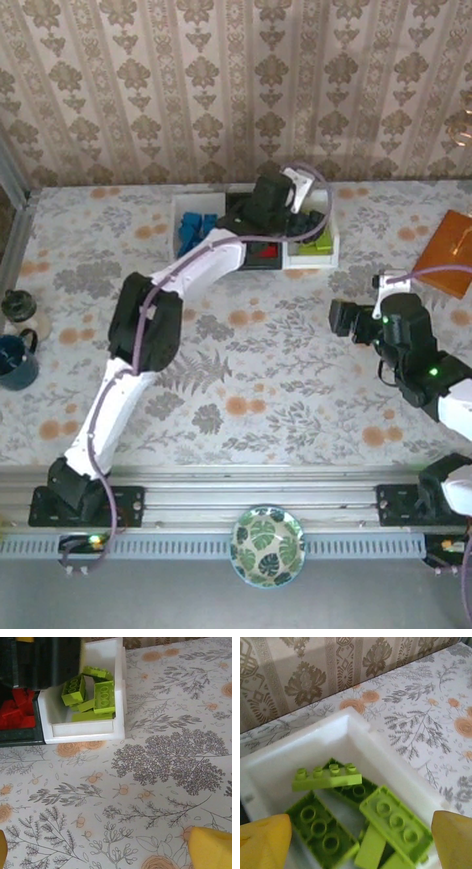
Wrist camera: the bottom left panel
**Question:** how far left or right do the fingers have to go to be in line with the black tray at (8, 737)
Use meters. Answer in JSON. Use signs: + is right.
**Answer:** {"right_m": -0.137}

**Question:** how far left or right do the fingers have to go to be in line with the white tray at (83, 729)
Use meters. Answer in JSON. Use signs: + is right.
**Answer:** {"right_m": -0.017}

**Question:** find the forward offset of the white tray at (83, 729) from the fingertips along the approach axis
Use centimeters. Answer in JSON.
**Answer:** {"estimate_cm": 22.1}

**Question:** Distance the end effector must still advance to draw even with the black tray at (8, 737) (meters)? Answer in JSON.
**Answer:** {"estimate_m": 0.246}

